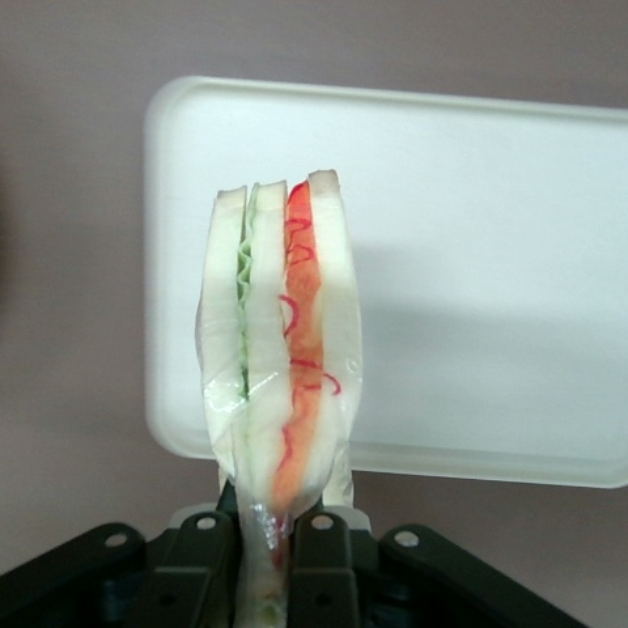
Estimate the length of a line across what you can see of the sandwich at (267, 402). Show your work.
Actual size: about 4.6 cm
Edges: (205, 409), (359, 392)
Size in pixels = sqrt((359 - 205)^2 + (409 - 392)^2) = 155 px
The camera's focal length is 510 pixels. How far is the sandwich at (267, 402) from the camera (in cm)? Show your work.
Distance from the camera = focal length * actual size / size in pixels = 510 * 4.6 / 155 = 15.1 cm
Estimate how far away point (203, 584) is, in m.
0.09
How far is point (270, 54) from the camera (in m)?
0.33
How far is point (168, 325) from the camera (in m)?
0.37
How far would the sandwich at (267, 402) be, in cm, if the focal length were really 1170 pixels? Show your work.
Distance from the camera = focal length * actual size / size in pixels = 1170 * 4.6 / 155 = 34.7 cm
